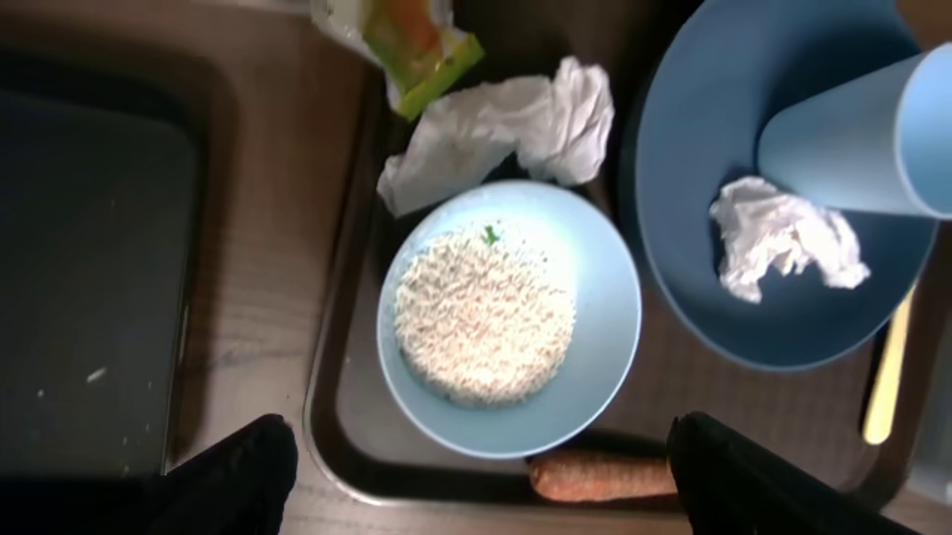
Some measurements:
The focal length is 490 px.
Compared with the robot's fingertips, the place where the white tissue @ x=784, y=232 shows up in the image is higher.
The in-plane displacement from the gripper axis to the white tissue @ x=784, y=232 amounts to 16.3 centimetres to the right and 2.3 centimetres down.
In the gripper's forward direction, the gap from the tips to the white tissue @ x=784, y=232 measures 16.8 centimetres.
